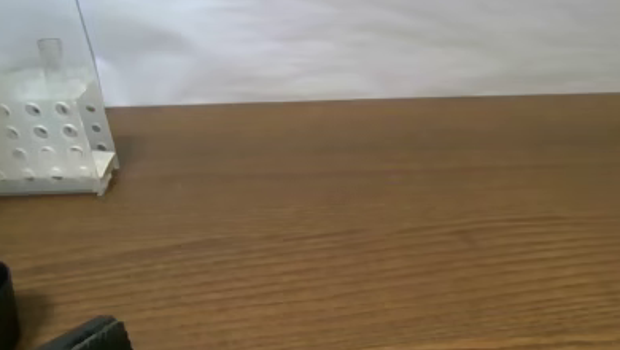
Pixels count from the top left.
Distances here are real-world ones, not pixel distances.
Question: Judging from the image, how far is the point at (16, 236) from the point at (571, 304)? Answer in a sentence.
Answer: The vector from the point at (16, 236) to the point at (571, 304) has a length of 412 mm.

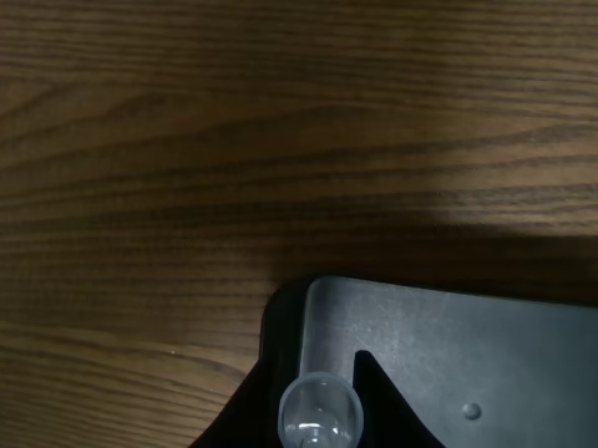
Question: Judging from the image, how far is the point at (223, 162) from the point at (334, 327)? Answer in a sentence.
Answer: The vector from the point at (223, 162) to the point at (334, 327) has a length of 93 mm.

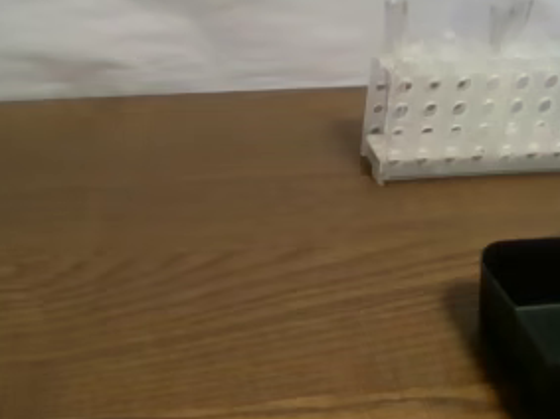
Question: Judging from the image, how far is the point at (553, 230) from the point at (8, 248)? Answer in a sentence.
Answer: The vector from the point at (553, 230) to the point at (8, 248) has a length of 367 mm.

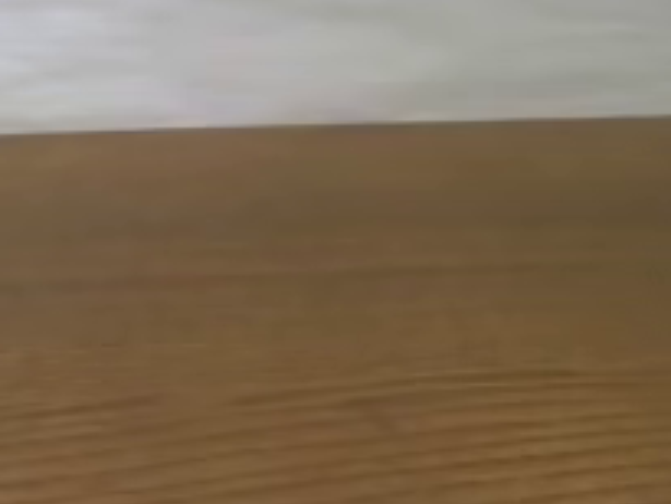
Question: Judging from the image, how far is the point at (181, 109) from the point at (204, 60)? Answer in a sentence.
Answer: The vector from the point at (181, 109) to the point at (204, 60) has a length of 33 mm.

